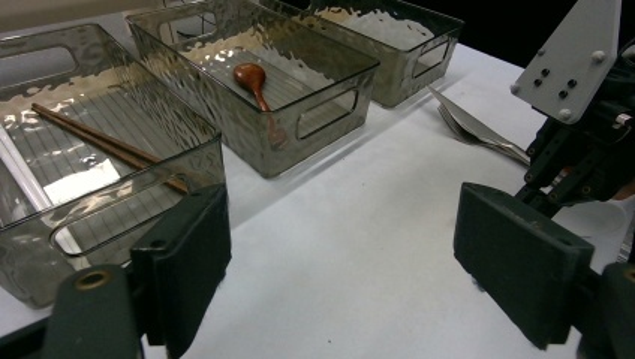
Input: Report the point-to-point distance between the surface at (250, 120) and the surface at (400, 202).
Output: 15 cm.
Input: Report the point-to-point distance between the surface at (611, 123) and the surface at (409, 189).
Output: 15 cm.
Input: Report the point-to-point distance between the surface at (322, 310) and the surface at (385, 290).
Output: 5 cm.
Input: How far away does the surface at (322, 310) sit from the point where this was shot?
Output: 23 cm.
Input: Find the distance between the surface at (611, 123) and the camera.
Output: 21 cm.
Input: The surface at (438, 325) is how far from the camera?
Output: 22 cm.
